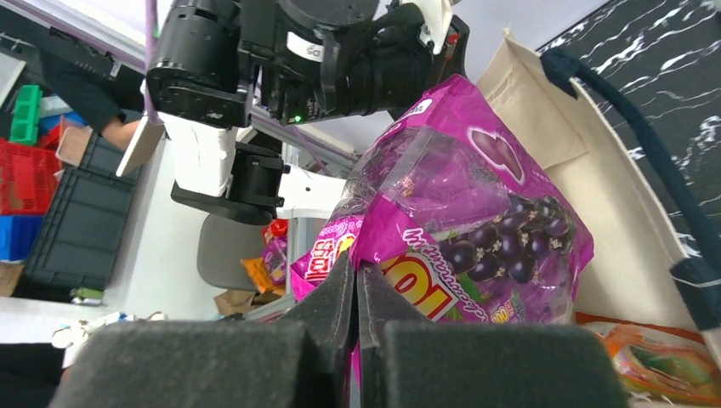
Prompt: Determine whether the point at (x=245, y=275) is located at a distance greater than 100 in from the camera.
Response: No.

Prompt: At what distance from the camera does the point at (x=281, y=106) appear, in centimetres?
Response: 26.5 cm.

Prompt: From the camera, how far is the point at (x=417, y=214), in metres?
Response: 0.142 m.

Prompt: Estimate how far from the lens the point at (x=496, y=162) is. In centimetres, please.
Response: 17.5 cm.

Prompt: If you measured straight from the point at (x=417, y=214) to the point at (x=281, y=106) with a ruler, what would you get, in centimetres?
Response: 16.4 cm.

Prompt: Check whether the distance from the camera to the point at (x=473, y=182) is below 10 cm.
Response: No.

